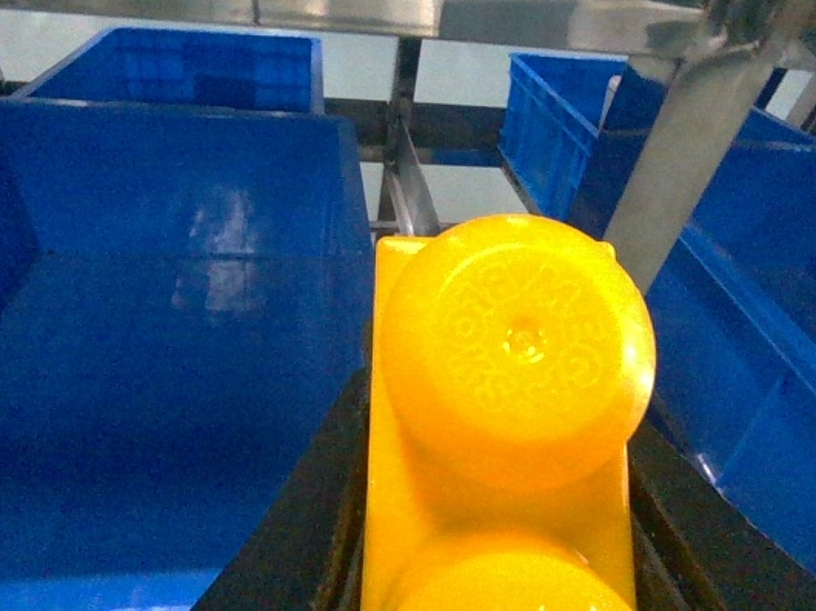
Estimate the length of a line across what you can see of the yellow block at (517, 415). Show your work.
Actual size: about 3.0 cm
Endpoints: (369, 408), (640, 421)
Size in the image = sqrt((640 - 369)^2 + (421 - 408)^2) = 271 px
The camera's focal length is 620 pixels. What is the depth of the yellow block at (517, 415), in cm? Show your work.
Distance = focal length * actual size / size in the image = 620 * 3.0 / 271 = 6.9 cm
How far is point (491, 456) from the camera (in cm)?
6.4
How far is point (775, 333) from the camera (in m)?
0.415
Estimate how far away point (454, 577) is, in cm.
6.2
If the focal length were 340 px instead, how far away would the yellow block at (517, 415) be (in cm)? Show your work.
Distance = focal length * actual size / size in the image = 340 * 3.0 / 271 = 3.8 cm
